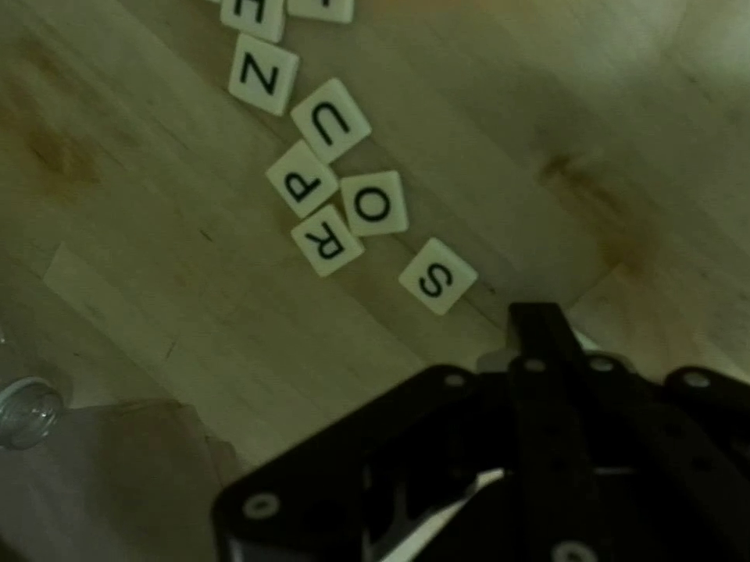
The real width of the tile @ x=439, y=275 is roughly 1.9cm.
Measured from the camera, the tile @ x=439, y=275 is 17.8cm away.
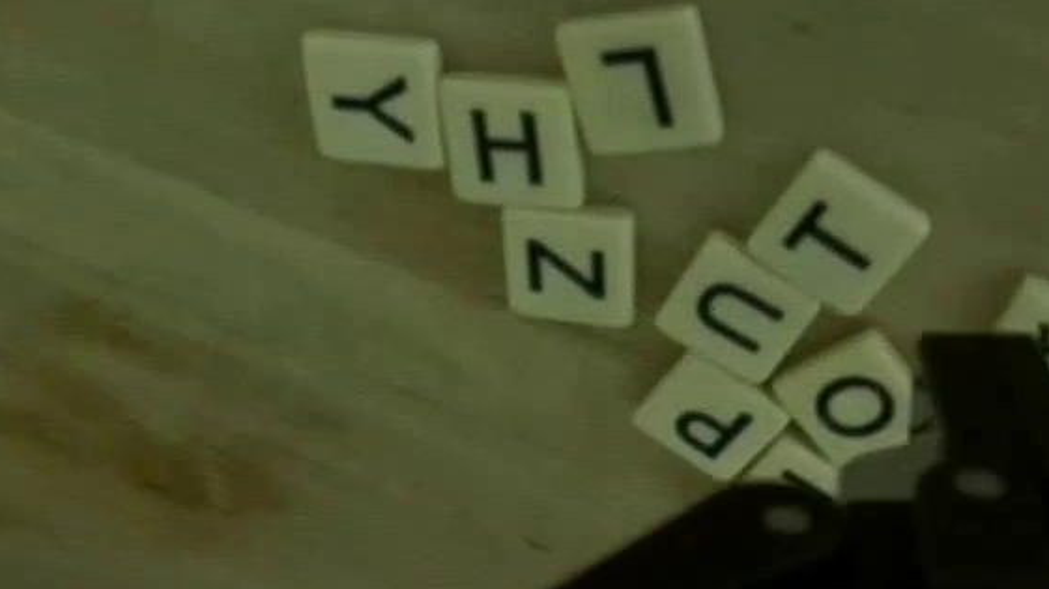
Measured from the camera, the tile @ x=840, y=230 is 18.5cm away.
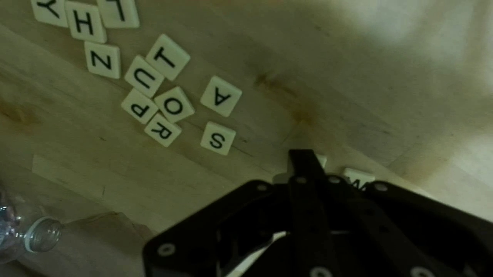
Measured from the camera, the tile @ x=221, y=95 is 16.1cm away.
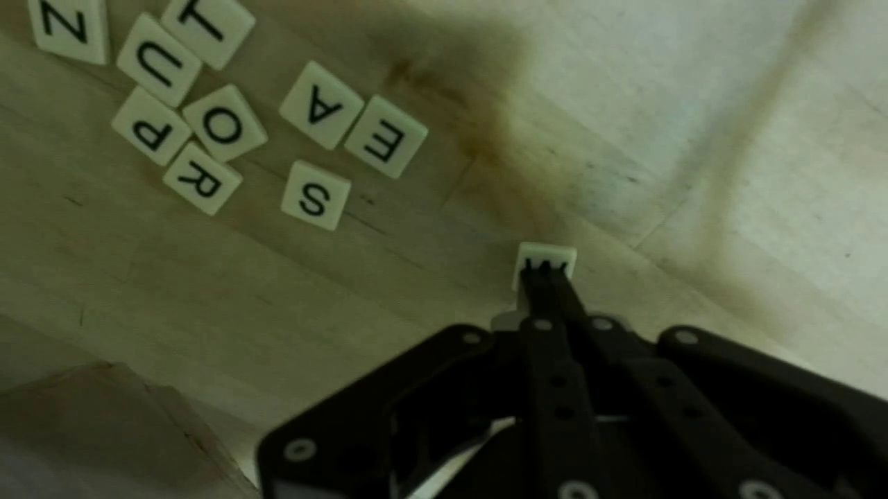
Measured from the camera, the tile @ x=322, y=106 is 14.7cm away.
